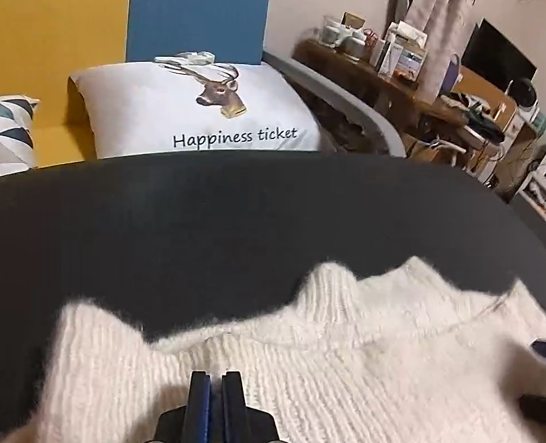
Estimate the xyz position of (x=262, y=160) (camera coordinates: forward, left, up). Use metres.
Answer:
(0.355, 0.009, 0.064)

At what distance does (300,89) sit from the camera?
34.01 inches

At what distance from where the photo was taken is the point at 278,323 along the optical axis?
0.184 m

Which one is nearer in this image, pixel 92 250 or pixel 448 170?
pixel 92 250

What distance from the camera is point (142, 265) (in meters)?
0.199

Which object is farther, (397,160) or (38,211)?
(397,160)

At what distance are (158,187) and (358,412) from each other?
0.216 m

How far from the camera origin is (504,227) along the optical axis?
0.518 m

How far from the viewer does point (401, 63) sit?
1191mm

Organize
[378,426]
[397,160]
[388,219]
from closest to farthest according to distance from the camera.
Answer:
[378,426] → [388,219] → [397,160]

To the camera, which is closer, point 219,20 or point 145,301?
point 145,301

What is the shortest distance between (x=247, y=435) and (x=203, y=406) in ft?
0.064

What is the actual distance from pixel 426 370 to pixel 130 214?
0.219 metres

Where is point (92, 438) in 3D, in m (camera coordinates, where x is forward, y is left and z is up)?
(0.088, 0.060, -0.072)

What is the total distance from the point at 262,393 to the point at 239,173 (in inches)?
8.81

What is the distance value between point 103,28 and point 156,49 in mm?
136

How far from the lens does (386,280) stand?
10.17 inches

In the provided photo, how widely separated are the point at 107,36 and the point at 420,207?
0.690m

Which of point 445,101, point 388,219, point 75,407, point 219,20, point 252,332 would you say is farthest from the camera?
point 445,101

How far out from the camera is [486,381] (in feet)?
0.594

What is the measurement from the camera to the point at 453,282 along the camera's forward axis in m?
0.306

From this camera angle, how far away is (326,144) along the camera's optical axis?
80.9 centimetres

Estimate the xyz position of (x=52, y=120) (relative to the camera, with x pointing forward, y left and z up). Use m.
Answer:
(0.641, 0.474, 0.253)
